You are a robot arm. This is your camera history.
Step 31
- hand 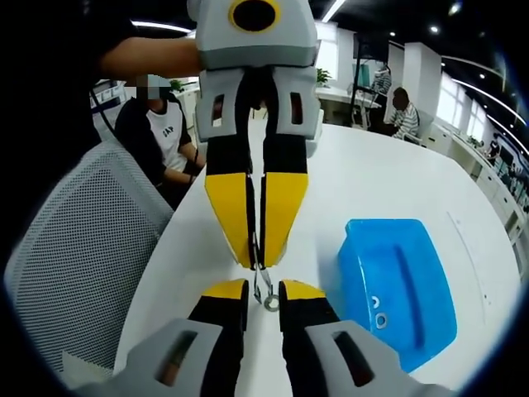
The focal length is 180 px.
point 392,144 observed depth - 20 inches
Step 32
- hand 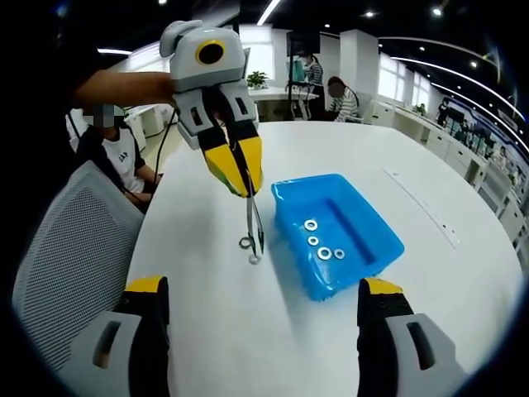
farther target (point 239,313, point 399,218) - point 399,218
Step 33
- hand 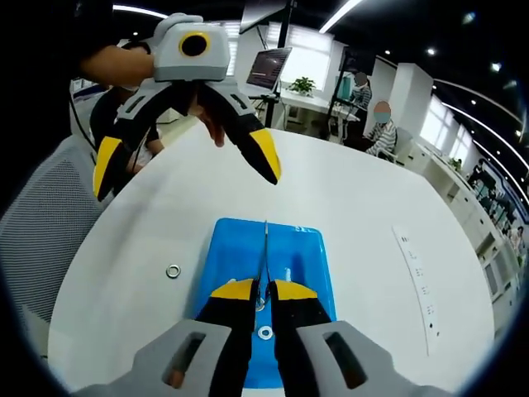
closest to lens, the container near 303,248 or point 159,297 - point 159,297
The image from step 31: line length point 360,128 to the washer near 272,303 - 93 inches
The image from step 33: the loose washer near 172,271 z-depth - 7 inches
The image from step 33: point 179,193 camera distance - 11 inches
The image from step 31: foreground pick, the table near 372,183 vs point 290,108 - point 290,108
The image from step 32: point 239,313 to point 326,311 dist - 4 inches
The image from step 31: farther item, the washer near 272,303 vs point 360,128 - point 360,128
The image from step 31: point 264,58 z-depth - 3 inches
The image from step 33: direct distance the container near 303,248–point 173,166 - 13 inches
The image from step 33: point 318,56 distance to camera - 111 inches
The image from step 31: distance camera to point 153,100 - 20 inches
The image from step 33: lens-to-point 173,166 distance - 14 inches
